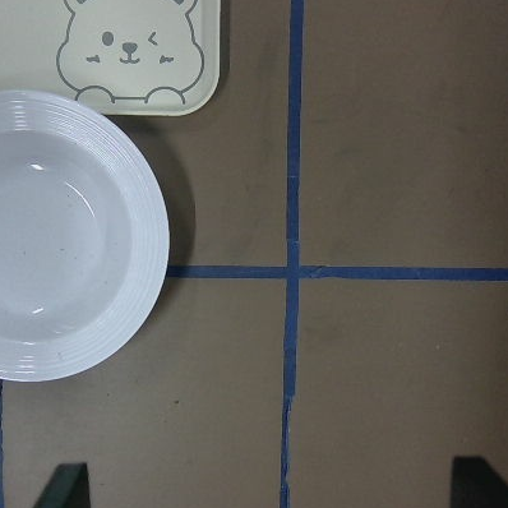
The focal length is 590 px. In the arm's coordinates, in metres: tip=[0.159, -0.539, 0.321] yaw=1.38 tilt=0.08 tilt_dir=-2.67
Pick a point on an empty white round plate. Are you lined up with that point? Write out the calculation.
Empty white round plate: pixel (26, 234)
Going straight down, the gripper lands at: (257, 317)
Offset right in the picture ≈ -0.187 m
Offset up in the picture ≈ 0.071 m
Picture right, in the arm's axes = (cos(yaw), sin(yaw)) = (cos(1.38), sin(1.38)) = (0.190, 0.982)
Picture up, in the arm's axes = (-sin(yaw), cos(yaw)) = (-0.982, 0.190)
Move = offset right × picture right + offset up × picture up = -0.187 × (0.190, 0.982) + 0.071 × (-0.982, 0.190) = (-0.105, -0.170) m
New position = tip + move = (0.159, -0.539) + (-0.105, -0.170) = (0.054, -0.709) m
Length of the move = √((-0.105)² + (-0.170)²) = 0.200 m
Lined up (within 0.02 m)? 0.200 ≥ 0.02, so no
